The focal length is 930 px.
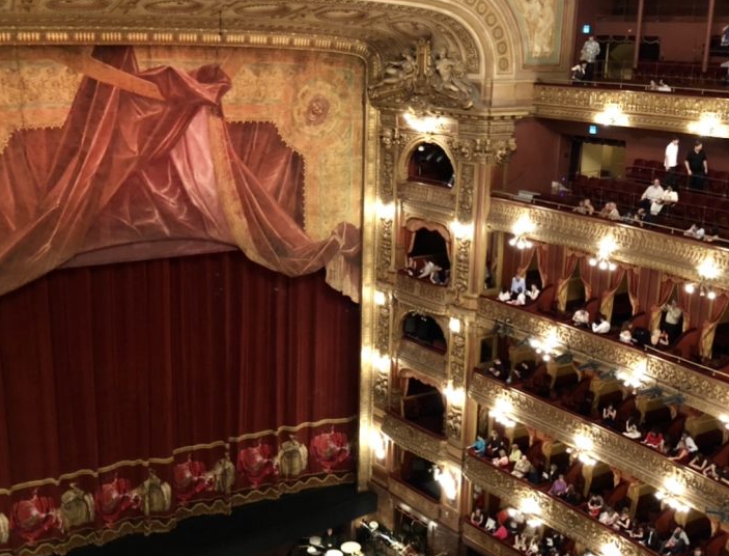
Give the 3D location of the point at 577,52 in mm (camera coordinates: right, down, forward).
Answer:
(4270, -4531, 18642)

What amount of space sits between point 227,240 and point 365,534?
769cm

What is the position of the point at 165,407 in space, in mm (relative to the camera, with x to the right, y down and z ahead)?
(-4149, 2689, 19451)

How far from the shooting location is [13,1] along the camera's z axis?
14.7 metres

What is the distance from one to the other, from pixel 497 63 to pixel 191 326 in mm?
8159

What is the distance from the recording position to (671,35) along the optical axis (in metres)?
18.5

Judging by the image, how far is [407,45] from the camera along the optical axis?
18732mm

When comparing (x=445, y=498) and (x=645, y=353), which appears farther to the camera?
(x=445, y=498)

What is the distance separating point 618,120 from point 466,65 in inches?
121

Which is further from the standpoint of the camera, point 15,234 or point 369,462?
point 369,462

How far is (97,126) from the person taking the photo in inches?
679

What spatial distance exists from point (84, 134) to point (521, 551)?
38.3ft

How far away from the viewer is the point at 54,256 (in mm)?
17191

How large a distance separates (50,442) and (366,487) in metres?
7.27

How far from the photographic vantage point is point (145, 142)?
17.7m

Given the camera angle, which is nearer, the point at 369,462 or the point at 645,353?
the point at 645,353

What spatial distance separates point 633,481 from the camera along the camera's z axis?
17.5m

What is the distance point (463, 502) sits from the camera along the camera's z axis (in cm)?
1978

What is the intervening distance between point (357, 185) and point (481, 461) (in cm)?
643

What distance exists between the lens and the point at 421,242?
70.6 ft

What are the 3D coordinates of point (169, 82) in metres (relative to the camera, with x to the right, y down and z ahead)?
(-3.74, -3.75, 17.82)
